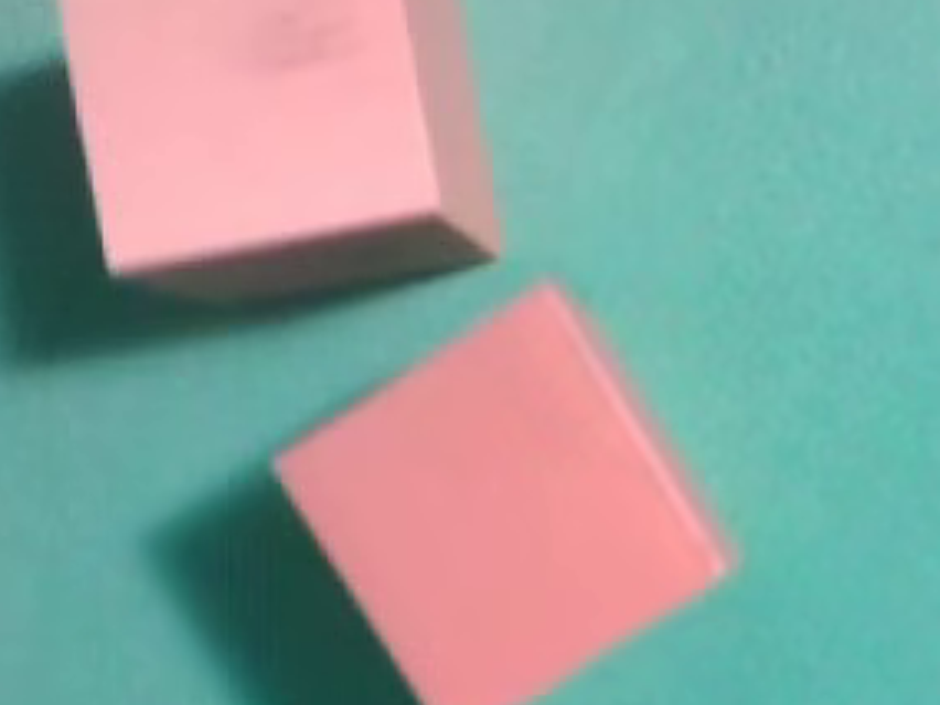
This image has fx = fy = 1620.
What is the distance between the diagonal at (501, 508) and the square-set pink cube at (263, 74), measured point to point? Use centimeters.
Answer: Approx. 4.3 centimeters.
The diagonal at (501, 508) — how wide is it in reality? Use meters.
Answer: Approx. 0.031 meters.
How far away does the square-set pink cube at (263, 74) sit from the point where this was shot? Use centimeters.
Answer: Approx. 14.1 centimeters.
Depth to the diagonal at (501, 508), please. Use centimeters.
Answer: Approx. 14.3 centimeters.
